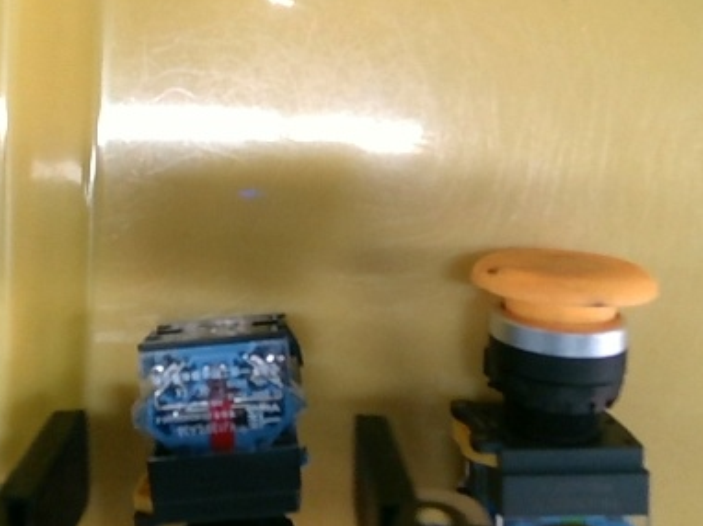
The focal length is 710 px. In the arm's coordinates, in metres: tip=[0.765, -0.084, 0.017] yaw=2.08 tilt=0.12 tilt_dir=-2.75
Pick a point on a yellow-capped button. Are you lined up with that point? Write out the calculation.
Yellow-capped button: pixel (216, 455)
Spot straight below the gripper: (224, 451)
Error right in the image ≈ -0.002 m
Error up in the image ≈ 0.005 m
Image right, in the arm's axes = (cos(yaw), sin(yaw)) = (cos(2.08), sin(2.08)) = (-0.487, 0.873)
Image up, in the arm's axes = (-sin(yaw), cos(yaw)) = (-0.873, -0.487)
Move = error right × image right + error up × image up = -0.002 × (-0.487, 0.873) + 0.005 × (-0.873, -0.487) = (-0.003, -0.004) m
Goal = tip + move = (0.765, -0.084) + (-0.003, -0.004) = (0.762, -0.088) m
Length of the move = √((-0.003)² + (-0.004)²) = 0.005 m
Lined up (within 0.02 m)? 0.005 < 0.02, so yes
